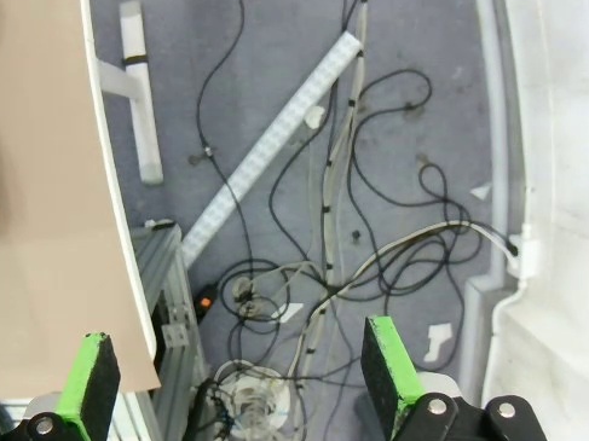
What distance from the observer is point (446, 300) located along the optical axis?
1.388 metres

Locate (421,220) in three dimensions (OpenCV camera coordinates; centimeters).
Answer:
(39.2, 0.0, 132.2)

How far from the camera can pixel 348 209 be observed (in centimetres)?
128.6

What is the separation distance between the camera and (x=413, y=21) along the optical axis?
3.906ft

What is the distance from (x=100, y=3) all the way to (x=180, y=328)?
0.935 meters

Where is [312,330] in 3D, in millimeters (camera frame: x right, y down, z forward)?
(59, 342, 1345)

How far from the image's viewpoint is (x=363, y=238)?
130.9 cm

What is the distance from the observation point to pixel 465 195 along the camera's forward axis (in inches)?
52.14

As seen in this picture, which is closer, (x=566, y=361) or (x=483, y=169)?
(x=566, y=361)

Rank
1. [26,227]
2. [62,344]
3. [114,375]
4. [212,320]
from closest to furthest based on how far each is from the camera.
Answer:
[114,375]
[26,227]
[62,344]
[212,320]

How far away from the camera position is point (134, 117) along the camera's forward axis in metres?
1.128

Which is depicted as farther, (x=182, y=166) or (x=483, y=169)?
(x=483, y=169)

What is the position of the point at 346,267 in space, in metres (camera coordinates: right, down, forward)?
(0.158, 0.142, 1.320)

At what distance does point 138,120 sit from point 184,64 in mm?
201

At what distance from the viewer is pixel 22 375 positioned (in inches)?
14.00

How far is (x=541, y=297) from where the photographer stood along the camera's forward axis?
123.1 cm

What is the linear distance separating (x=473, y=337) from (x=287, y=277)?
0.696 metres

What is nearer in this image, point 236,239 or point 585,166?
point 585,166

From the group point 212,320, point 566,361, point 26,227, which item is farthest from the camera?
point 212,320

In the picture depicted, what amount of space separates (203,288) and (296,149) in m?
0.491

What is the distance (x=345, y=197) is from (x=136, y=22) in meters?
0.779

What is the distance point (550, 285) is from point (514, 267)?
0.451ft

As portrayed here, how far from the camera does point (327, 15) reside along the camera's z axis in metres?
1.160
